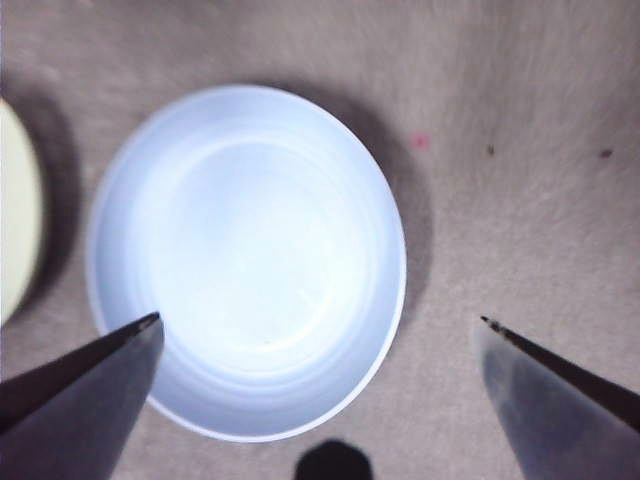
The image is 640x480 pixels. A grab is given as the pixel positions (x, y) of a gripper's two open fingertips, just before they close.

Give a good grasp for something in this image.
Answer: [[222, 83], [227, 135]]

